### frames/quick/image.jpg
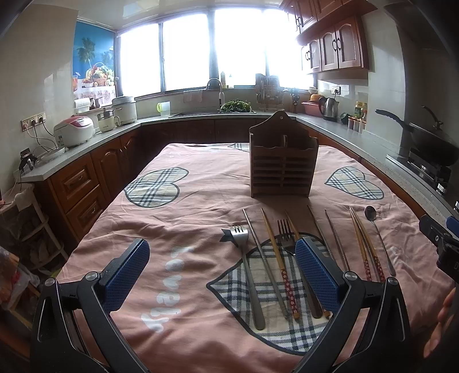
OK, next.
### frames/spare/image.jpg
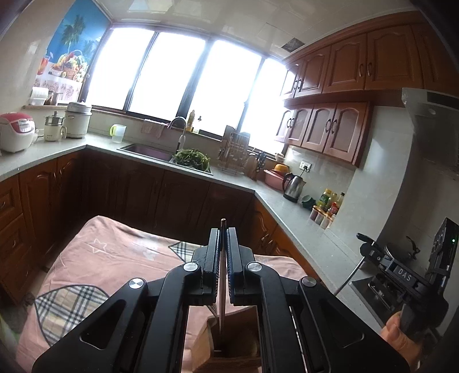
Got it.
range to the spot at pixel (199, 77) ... 1.718 metres.
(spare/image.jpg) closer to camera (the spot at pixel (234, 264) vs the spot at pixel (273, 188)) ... The spot at pixel (234, 264).
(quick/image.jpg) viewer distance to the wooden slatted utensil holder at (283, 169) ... 0.359 metres.
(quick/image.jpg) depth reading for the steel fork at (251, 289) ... 0.203 metres.
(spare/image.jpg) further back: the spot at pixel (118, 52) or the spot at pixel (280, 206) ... The spot at pixel (118, 52).
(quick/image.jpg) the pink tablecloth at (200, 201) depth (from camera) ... 0.384 metres.
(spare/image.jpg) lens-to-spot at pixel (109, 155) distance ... 1.146 metres.
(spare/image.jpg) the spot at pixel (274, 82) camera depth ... 1.856 metres.
